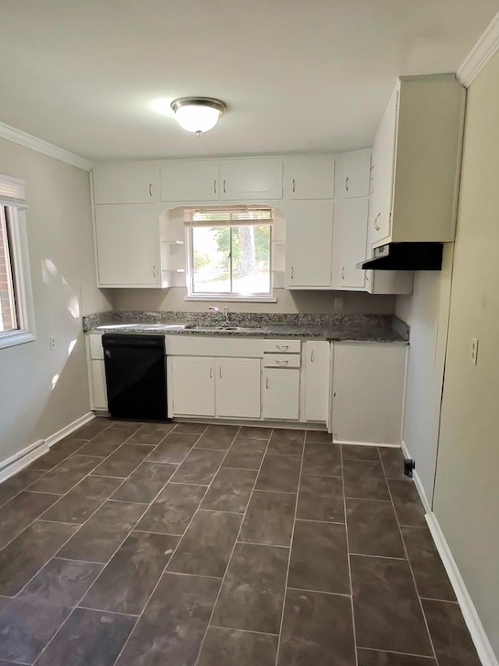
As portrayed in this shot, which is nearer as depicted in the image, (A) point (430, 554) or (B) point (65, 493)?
(A) point (430, 554)

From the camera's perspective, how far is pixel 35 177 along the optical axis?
3320 millimetres

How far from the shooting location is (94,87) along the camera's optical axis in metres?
2.32

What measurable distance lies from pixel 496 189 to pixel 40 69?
84.4 inches

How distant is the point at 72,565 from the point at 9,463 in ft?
4.16

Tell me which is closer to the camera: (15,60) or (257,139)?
(15,60)

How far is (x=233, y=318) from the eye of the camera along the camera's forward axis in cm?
441

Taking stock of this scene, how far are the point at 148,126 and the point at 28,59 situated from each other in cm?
107

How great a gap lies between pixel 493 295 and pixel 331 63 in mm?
1316

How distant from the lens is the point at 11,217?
3.12 m

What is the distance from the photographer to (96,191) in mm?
4109

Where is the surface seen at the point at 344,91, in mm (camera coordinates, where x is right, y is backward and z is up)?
(522, -2410, 1325)

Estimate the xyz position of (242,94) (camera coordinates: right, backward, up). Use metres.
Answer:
(-0.04, -2.44, 1.33)

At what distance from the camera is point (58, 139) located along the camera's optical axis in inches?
130

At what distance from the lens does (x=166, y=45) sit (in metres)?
1.89

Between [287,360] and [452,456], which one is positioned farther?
[287,360]

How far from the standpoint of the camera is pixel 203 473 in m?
3.06

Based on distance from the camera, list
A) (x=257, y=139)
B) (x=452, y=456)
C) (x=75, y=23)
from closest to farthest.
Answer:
(x=75, y=23) < (x=452, y=456) < (x=257, y=139)

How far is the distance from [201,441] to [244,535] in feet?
4.56

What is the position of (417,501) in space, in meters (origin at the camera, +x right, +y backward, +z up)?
(1.07, -2.67, -1.08)

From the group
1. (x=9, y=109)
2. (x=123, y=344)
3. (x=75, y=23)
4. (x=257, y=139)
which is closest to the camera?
(x=75, y=23)

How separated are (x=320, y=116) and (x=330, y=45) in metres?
0.96

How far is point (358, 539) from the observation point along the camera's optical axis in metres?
2.29
